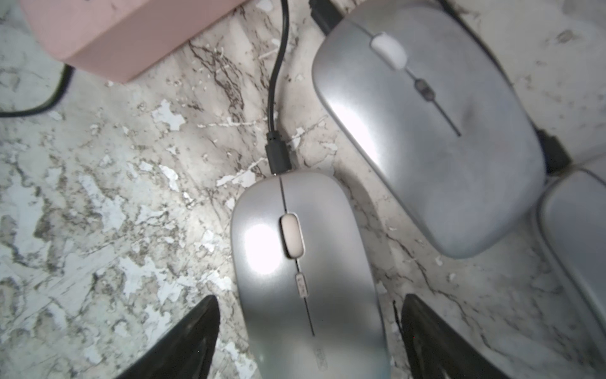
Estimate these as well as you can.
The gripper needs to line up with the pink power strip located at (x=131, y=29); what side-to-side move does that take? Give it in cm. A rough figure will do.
left: 7
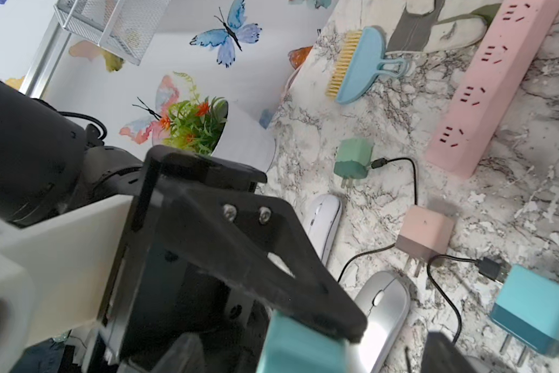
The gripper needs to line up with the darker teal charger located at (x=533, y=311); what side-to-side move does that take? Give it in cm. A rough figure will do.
right: 16
